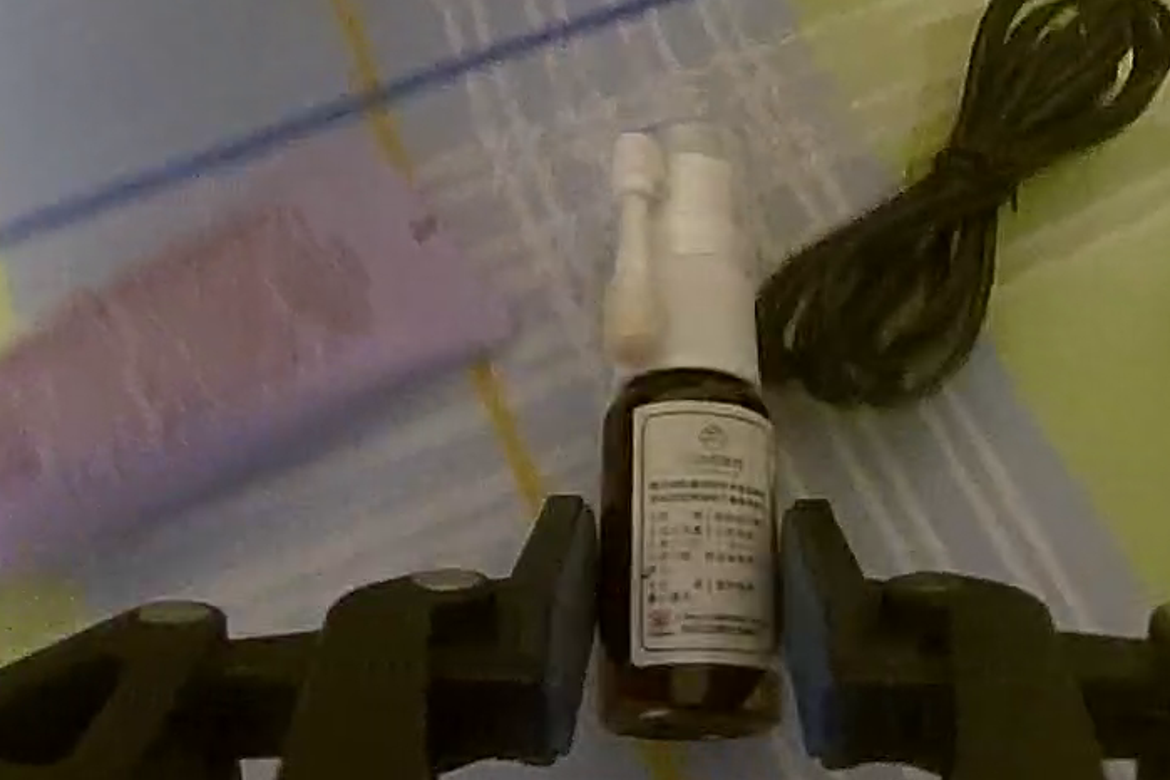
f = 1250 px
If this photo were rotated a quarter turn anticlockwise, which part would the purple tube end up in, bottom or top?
bottom

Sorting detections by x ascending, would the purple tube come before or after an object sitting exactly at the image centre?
before

